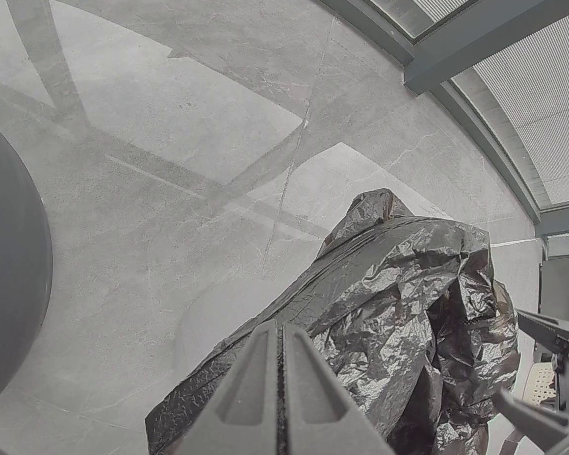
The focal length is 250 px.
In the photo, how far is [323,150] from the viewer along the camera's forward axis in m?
0.437

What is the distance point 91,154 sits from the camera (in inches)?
10.33

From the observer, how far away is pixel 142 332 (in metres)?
0.280

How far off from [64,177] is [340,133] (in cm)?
45.6

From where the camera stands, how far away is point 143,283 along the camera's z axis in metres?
0.287

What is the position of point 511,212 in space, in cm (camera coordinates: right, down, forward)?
(109.7, -3.9, 97.5)

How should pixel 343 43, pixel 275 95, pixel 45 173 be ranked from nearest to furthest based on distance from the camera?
pixel 45 173 → pixel 275 95 → pixel 343 43

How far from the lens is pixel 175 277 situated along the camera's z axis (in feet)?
1.004

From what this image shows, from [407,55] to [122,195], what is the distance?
0.786 meters

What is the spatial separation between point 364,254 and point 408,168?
0.540m

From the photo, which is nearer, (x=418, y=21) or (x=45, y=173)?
(x=45, y=173)

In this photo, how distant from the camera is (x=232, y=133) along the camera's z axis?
1.174ft

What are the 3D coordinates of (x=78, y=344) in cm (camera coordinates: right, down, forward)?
(-24.3, 14.8, 24.0)

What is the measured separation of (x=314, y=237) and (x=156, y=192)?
247 millimetres

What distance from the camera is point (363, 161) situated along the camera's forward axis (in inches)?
19.04

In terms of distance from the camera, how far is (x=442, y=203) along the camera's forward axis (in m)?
0.617

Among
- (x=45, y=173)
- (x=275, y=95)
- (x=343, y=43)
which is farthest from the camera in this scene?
(x=343, y=43)

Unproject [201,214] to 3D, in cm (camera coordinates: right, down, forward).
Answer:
(-11.1, -1.6, 32.8)

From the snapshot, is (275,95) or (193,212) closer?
(193,212)

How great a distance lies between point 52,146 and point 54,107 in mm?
56

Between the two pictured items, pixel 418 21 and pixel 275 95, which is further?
pixel 418 21

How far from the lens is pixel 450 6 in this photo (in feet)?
1.486

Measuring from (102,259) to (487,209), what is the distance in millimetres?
1110
